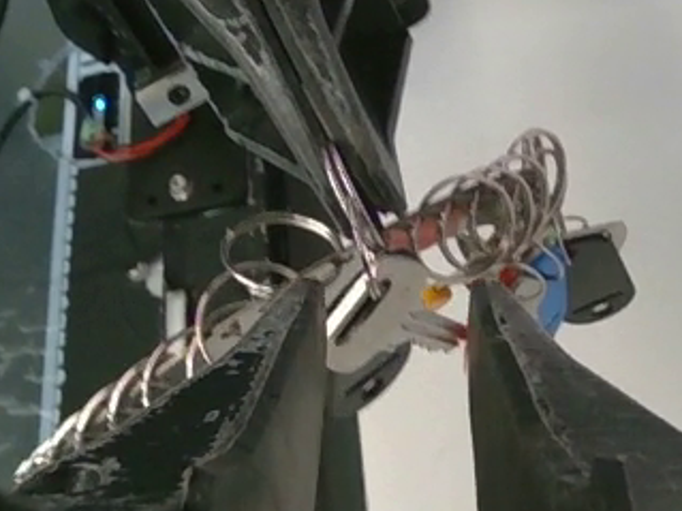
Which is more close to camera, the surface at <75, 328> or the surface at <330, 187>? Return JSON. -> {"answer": "surface at <330, 187>"}
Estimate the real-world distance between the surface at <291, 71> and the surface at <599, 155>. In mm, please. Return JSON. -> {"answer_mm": 349}
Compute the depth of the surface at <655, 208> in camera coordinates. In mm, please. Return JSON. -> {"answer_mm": 467}
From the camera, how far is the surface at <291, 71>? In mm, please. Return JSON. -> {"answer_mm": 173}
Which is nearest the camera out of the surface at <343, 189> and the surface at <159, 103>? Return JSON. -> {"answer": "surface at <343, 189>"}
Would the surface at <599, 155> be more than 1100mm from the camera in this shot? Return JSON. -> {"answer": false}
